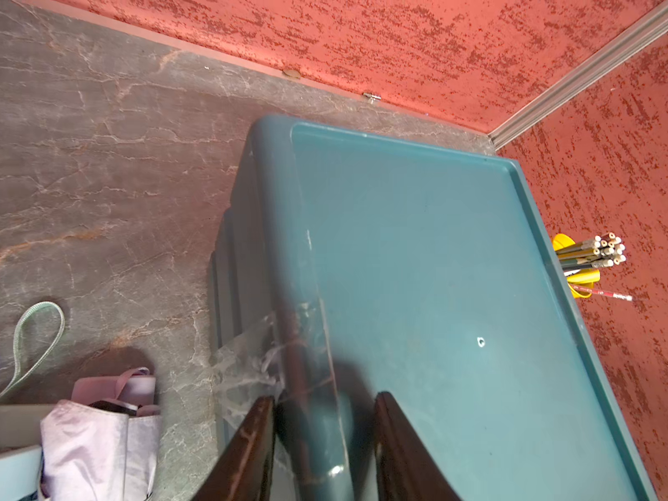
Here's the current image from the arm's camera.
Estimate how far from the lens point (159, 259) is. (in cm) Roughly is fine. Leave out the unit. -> 28
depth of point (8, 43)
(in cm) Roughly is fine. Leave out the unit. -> 27
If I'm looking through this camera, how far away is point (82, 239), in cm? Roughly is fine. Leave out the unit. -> 25
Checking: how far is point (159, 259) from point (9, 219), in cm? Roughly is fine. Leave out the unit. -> 12
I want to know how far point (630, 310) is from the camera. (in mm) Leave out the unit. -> 541
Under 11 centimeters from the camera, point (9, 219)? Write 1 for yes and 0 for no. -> 0
